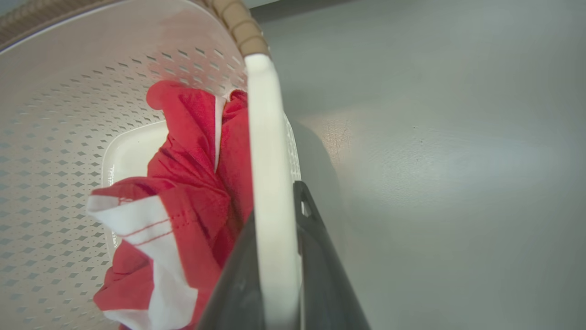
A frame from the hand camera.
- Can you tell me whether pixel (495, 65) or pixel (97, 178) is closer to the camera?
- Pretty sure it's pixel (495, 65).
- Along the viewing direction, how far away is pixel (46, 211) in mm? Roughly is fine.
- Its depth is about 221 millimeters.
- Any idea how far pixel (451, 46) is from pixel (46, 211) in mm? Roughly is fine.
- ~417 millimeters
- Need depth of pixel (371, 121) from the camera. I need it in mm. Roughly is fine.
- Looks like 201 millimeters.
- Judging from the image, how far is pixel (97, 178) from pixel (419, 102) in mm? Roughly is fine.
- ~350 millimeters
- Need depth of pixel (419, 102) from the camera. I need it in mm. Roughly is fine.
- 191 millimeters or so.
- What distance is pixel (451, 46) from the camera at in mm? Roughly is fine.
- That's 186 millimeters.
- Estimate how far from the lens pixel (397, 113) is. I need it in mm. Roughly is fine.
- Approximately 195 millimeters.
